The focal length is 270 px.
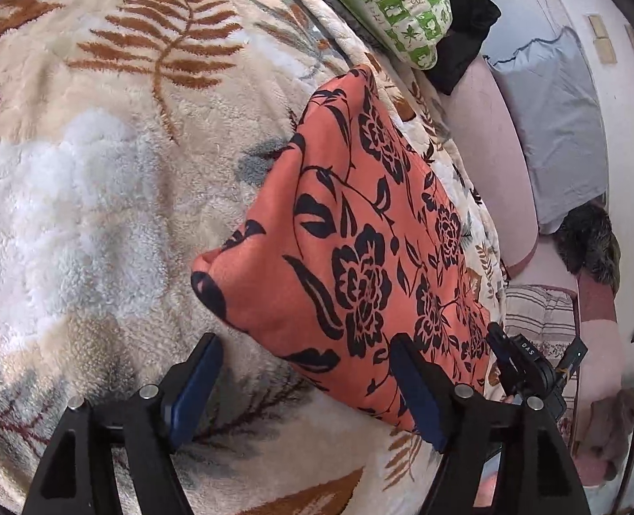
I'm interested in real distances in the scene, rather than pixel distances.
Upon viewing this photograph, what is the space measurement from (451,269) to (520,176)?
526 millimetres

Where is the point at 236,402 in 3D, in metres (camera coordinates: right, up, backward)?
(-0.038, -0.069, -0.112)

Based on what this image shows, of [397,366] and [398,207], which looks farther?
[398,207]

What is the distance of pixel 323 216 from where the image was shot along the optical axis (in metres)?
0.12

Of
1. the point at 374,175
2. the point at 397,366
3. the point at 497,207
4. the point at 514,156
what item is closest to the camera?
the point at 397,366

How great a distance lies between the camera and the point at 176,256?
0.331ft

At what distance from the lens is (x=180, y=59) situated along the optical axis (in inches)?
4.38

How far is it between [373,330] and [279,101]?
15.8 centimetres

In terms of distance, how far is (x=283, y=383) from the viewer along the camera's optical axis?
0.13 meters

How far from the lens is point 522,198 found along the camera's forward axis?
0.60m

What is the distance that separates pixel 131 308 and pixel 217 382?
2.04 inches

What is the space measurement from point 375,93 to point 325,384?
235 millimetres

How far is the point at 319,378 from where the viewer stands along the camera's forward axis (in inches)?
4.98

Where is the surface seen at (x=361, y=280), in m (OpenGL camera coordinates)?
(0.024, -0.012, -0.147)

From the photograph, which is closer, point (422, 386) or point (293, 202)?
point (422, 386)

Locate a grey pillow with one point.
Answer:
(556, 125)

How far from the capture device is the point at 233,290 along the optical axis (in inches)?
3.38

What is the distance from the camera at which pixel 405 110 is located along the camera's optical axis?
1.116ft
